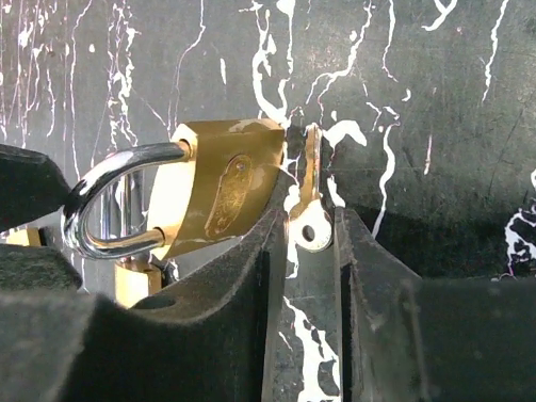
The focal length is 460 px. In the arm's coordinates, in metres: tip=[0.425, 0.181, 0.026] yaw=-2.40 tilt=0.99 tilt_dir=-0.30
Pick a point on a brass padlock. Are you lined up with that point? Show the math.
Brass padlock: pixel (221, 158)
Going straight down, the gripper lands at: (308, 217)
Error right in the image ~ -0.020 m
Error up in the image ~ 0.020 m
Image right, in the arm's axes = (cos(yaw), sin(yaw)) = (cos(-2.40), sin(-2.40)) = (-0.737, -0.675)
Image up, in the arm's axes = (-sin(yaw), cos(yaw)) = (0.675, -0.737)
Move = error right * image right + error up * image up = -0.020 * (-0.737, -0.675) + 0.020 * (0.675, -0.737) = (0.028, -0.001) m
Goal = tip + move = (0.425, 0.181) + (0.028, -0.001) = (0.453, 0.180) m
Length of the move = sqrt(0.028**2 + (-0.001)**2) = 0.028 m
Lined up (within 0.02 m)? 0.028 >= 0.02, so no
